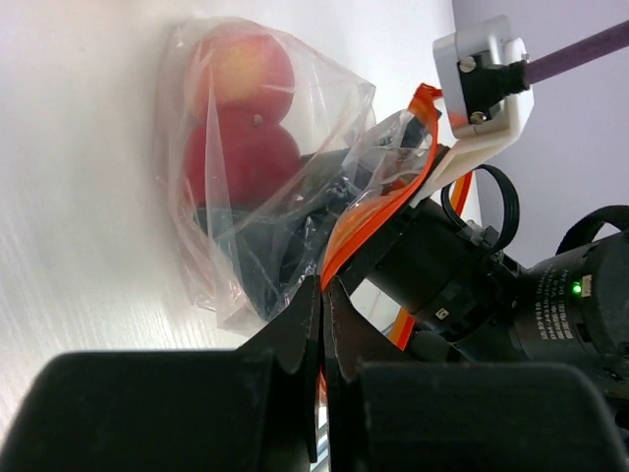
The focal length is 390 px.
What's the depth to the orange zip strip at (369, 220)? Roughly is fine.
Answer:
about 0.15 m
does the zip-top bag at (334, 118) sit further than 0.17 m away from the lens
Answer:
yep
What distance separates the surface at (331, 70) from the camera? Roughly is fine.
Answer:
about 0.38 m
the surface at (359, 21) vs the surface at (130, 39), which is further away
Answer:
the surface at (359, 21)
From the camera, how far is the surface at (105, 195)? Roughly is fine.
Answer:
about 0.24 m
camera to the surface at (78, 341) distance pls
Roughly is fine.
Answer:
about 0.23 m
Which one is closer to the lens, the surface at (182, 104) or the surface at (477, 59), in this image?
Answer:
the surface at (477, 59)
